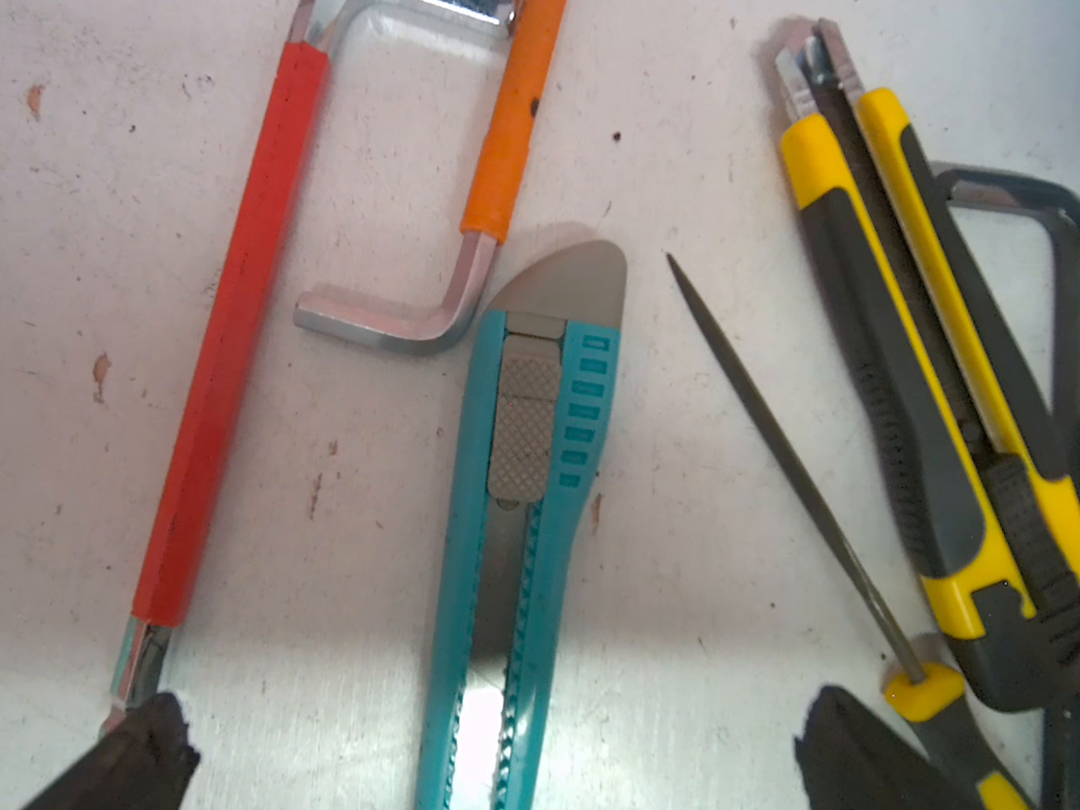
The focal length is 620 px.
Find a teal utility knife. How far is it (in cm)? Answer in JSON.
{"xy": [547, 336], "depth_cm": 14.1}
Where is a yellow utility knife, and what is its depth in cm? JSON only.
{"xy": [991, 521], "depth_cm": 14.4}
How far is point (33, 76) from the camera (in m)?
0.149
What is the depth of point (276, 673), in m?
0.146
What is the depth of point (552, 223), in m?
0.157
